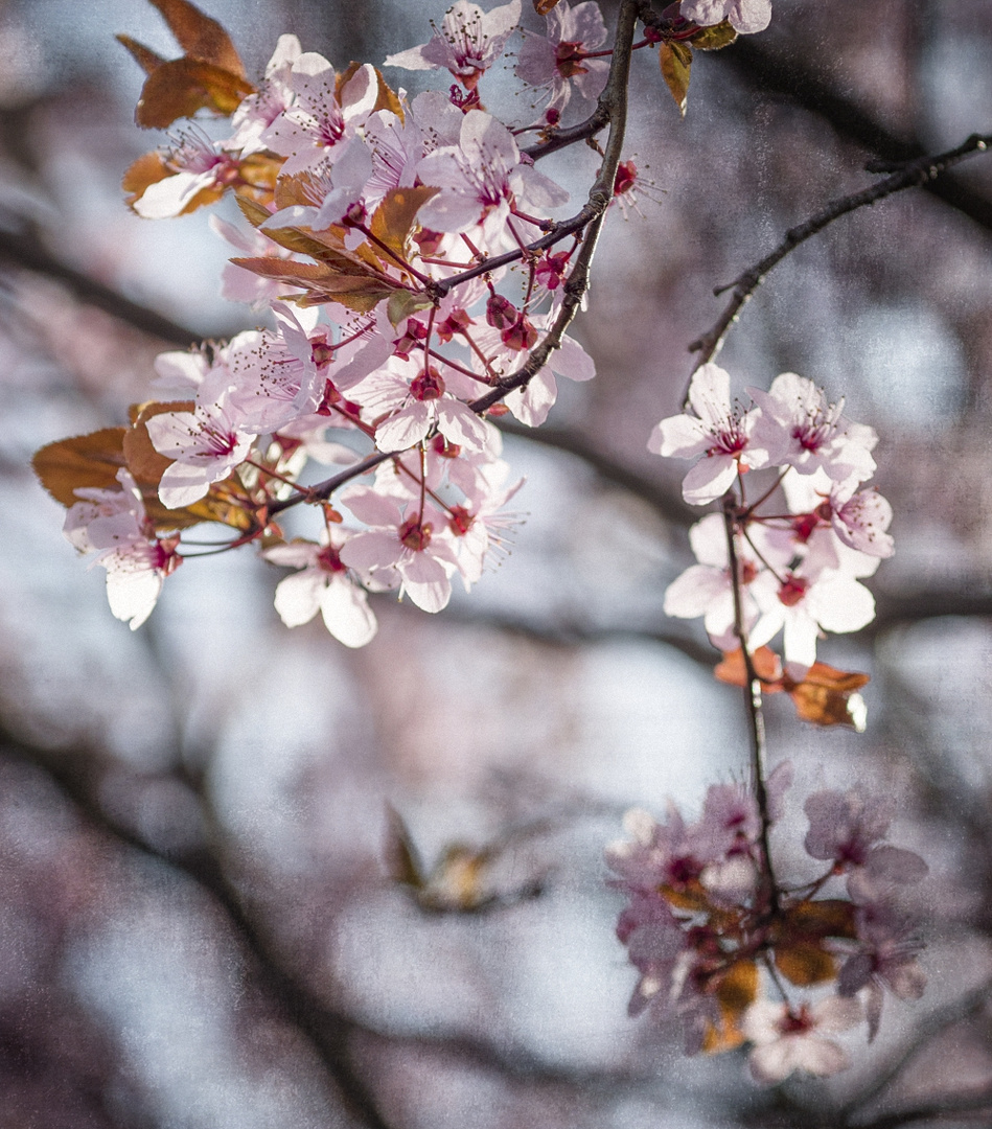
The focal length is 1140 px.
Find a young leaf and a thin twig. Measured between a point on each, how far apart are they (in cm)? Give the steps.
Young leaf: at (187, 92), depth ≈ 20.1 cm
Thin twig: at (751, 701), depth ≈ 21.0 cm
Gap across the image ≈ 14.9 cm
Depth gap = 21.0 − 20.1 = 0.9 cm
Straight-line distance = √(gap across the image² + depth gap²) = √(14.9² + 0.9²) = 14.9 cm
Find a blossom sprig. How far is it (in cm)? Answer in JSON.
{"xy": [765, 927], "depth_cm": 22.1}
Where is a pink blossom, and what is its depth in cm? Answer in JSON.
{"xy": [123, 547], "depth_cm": 18.9}
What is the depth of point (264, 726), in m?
0.303
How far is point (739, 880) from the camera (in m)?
0.227
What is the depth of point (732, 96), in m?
0.275
